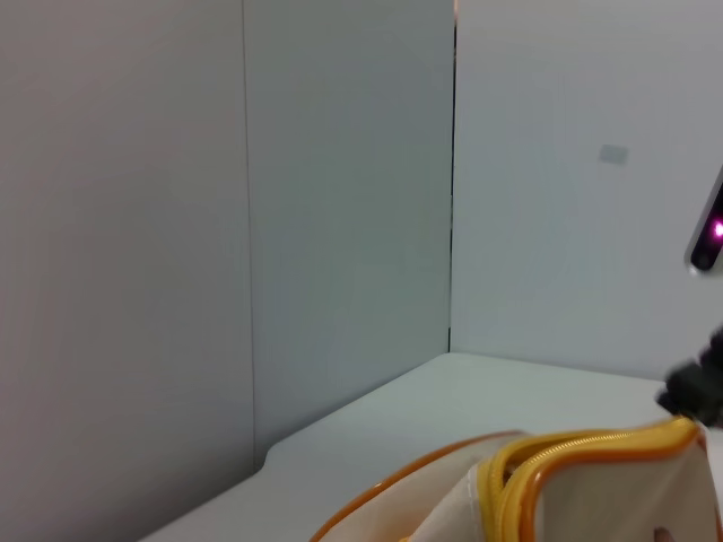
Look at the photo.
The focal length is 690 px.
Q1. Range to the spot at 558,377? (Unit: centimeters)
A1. About 85.0 centimeters.

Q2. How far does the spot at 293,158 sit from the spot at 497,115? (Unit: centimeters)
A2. About 38.4 centimeters.

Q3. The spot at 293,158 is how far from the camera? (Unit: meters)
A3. About 0.647 meters.

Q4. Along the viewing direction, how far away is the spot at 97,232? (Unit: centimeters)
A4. About 46.2 centimeters.

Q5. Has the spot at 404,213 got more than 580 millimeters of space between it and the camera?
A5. Yes.

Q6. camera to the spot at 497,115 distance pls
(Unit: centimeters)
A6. About 92.0 centimeters.

